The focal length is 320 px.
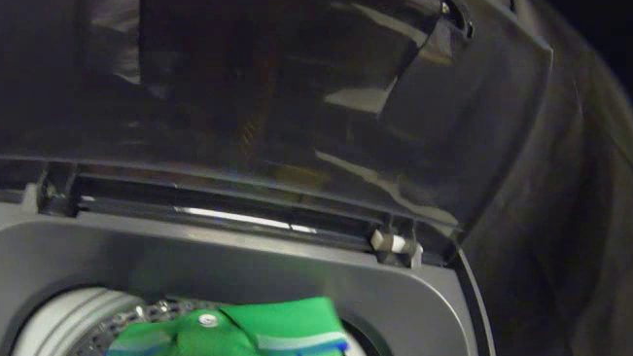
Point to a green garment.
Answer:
(235, 353)

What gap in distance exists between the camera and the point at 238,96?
168mm

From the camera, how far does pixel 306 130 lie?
0.19m

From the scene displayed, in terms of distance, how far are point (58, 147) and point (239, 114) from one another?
11.1 centimetres

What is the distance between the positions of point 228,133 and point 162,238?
7.9 centimetres

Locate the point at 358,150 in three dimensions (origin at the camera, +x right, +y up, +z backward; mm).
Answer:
(27, 21, -201)

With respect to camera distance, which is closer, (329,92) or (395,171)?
(329,92)

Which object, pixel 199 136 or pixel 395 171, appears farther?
pixel 395 171

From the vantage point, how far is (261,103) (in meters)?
0.17

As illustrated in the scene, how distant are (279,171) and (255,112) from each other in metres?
0.04

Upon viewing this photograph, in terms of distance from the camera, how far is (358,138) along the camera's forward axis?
0.20m

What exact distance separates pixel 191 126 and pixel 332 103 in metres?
0.08

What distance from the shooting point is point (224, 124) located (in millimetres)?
173

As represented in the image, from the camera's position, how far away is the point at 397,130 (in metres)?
0.20

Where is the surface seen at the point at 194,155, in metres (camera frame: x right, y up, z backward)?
(-0.069, 0.017, -0.176)

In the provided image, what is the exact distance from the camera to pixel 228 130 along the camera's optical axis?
0.577 ft

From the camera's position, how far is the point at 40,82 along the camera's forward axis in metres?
0.12
